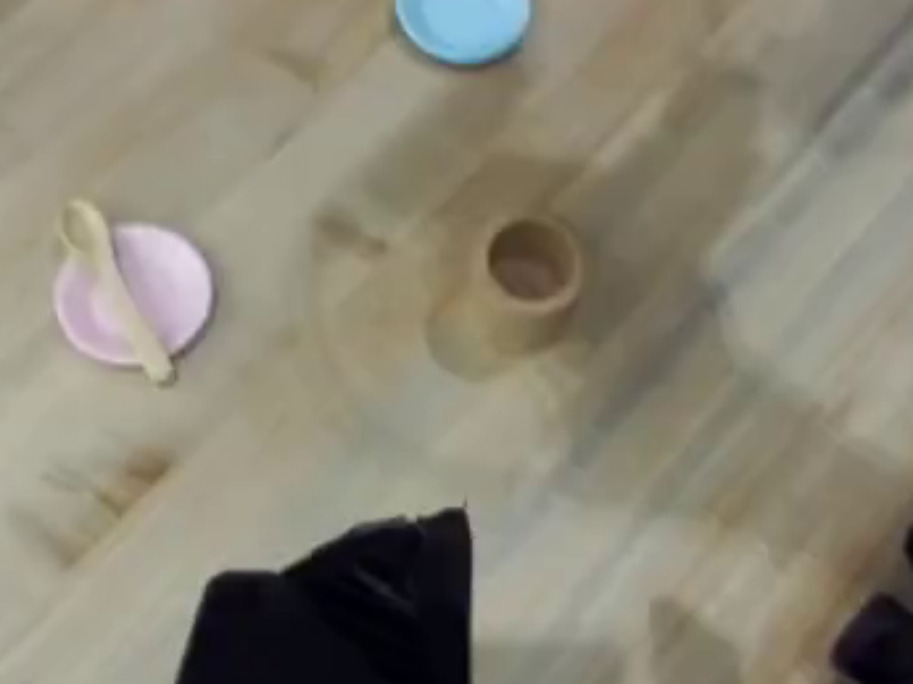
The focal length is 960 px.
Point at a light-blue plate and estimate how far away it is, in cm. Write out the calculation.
Pixel: (465, 17)
Endpoints: (399, 22), (529, 22)
Size in pixels = 529 − 399 = 130 px
Real size ≈ 7.6 cm
Distance = focal length × real size / size in pixels = 960 × 7.6 / 130 = 56.1 cm
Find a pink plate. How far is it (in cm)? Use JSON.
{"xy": [167, 270], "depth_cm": 50.9}
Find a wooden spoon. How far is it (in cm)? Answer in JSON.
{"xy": [85, 231], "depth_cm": 50.9}
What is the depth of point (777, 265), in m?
0.547
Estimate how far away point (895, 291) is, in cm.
54.9
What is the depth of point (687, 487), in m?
0.510
